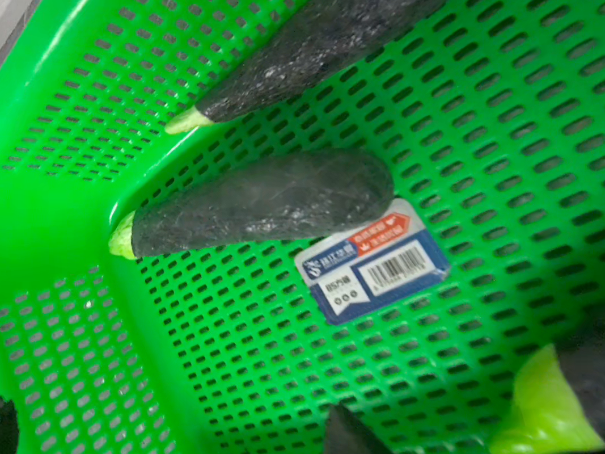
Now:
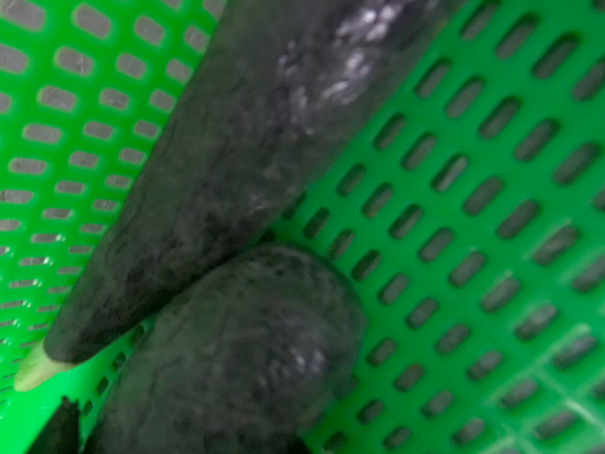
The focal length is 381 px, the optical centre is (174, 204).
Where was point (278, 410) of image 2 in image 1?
moved
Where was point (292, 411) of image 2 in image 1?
moved
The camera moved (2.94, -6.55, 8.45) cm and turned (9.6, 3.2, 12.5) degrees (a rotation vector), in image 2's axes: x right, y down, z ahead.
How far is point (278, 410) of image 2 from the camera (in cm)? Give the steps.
In image 1: it moved, so can't triangulate
Estimated depth ≈ 6.5 cm
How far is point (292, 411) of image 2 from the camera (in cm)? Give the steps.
In image 1: it moved, so can't triangulate
Estimated depth ≈ 6.6 cm
